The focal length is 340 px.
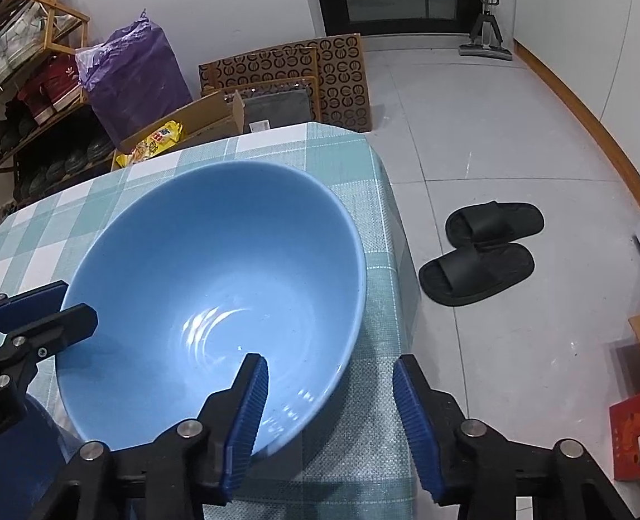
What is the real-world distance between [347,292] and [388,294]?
76 millimetres

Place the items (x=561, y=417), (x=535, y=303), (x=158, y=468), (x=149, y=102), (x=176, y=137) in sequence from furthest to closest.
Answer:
1. (x=149, y=102)
2. (x=176, y=137)
3. (x=535, y=303)
4. (x=561, y=417)
5. (x=158, y=468)

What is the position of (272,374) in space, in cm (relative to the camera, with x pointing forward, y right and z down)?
(19.2, -2.8, 6.7)

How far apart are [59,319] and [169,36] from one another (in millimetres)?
1030

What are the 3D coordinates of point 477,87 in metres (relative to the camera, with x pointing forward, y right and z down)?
(1.146, 0.623, -0.701)

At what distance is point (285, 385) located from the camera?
183 millimetres

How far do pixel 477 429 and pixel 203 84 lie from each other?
3.594 ft

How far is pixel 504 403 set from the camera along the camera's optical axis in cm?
53.5

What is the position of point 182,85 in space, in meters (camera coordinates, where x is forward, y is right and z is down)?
(0.862, -0.408, -0.521)

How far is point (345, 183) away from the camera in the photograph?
285 millimetres

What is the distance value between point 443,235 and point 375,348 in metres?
0.638

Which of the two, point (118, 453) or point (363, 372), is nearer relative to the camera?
point (118, 453)

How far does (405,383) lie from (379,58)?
1631 mm

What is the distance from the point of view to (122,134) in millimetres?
753

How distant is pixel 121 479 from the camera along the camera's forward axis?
6.0 centimetres

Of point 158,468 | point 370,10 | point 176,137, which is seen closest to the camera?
point 158,468

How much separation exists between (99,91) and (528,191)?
1.134m

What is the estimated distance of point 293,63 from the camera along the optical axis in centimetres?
87.1

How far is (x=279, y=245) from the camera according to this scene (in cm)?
20.5

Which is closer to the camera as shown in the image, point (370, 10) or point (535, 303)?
point (535, 303)

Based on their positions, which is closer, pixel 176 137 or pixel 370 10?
pixel 176 137

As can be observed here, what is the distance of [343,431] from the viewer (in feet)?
0.578

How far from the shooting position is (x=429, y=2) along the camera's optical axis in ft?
4.018
